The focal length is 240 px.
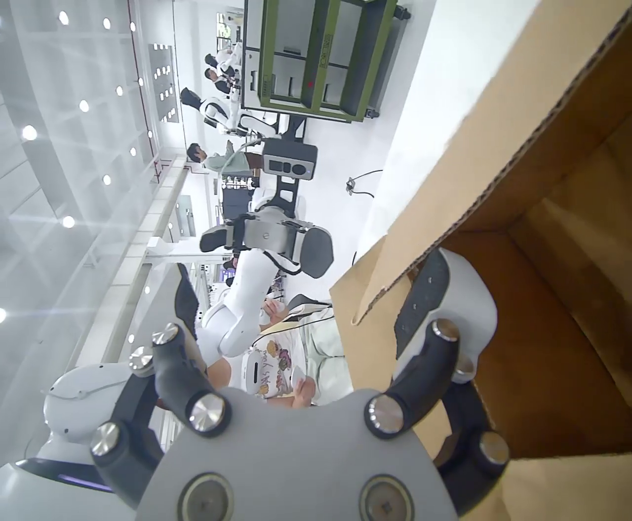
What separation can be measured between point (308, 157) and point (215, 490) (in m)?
0.28

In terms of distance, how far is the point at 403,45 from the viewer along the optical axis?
1225mm

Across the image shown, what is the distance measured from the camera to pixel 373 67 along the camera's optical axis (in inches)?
50.57

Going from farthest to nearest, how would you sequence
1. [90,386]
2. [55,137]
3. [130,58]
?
[130,58] → [55,137] → [90,386]

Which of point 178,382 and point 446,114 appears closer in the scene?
point 178,382

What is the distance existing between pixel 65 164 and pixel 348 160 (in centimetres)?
507.5

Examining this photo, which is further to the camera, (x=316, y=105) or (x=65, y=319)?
(x=65, y=319)

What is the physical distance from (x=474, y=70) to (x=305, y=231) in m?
0.31

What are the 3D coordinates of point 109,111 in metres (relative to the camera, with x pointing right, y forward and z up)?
(-4.205, 4.689, 2.954)

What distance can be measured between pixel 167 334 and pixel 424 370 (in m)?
0.08

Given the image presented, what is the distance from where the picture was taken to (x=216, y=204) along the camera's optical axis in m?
6.33

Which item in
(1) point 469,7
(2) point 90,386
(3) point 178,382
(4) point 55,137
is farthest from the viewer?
(4) point 55,137

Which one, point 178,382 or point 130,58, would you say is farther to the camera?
point 130,58

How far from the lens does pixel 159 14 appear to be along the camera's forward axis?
14.798 ft

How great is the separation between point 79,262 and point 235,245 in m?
5.93

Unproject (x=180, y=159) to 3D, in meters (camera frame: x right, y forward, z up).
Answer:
(-3.485, 6.319, 2.486)

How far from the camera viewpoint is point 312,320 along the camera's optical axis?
1.01 m

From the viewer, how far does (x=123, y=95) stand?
498.2 cm

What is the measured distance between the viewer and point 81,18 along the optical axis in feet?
11.82

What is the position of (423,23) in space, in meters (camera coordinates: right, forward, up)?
(0.589, 1.084, 1.147)

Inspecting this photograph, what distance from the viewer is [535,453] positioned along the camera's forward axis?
135mm

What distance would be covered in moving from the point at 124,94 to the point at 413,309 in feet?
24.29

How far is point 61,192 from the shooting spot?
3916mm
